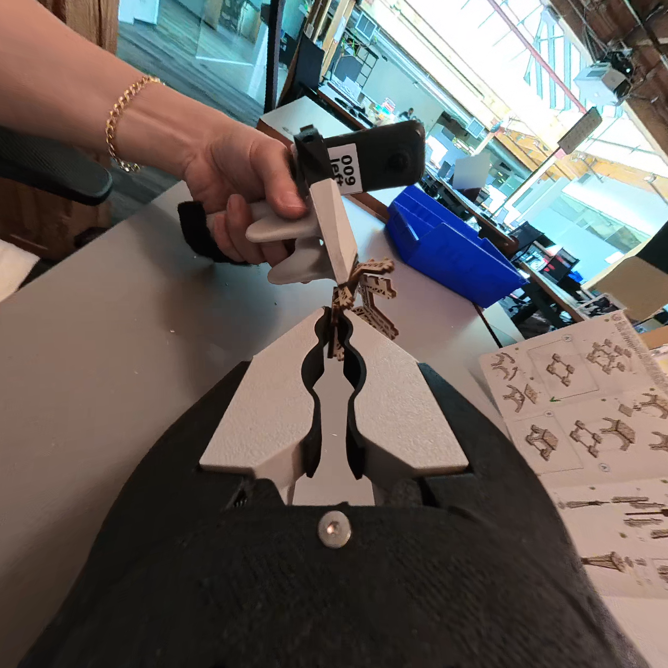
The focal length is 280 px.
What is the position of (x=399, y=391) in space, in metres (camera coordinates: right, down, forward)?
(0.020, 0.017, 0.083)

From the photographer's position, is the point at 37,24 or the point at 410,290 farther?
the point at 410,290

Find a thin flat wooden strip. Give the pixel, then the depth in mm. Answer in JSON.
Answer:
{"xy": [334, 343], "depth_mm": 136}

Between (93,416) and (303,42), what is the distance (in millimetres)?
3544

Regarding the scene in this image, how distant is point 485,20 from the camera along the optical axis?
14.791 feet

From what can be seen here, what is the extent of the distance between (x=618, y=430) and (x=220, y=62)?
6048mm

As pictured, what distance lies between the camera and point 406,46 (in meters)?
4.942

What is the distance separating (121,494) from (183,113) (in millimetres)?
243

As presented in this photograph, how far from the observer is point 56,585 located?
99mm

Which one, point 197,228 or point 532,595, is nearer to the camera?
point 532,595

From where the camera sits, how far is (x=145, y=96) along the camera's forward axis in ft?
0.642

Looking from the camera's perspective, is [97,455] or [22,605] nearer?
[22,605]

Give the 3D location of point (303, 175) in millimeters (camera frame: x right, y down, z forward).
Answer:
(-18, -93, 164)

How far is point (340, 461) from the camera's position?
193 millimetres

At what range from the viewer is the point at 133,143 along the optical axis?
0.203m

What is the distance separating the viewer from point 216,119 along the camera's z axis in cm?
20.0

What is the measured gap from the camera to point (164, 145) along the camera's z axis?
0.202 meters

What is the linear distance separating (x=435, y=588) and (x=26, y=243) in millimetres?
1100

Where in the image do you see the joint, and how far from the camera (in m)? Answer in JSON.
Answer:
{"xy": [349, 289], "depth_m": 0.137}
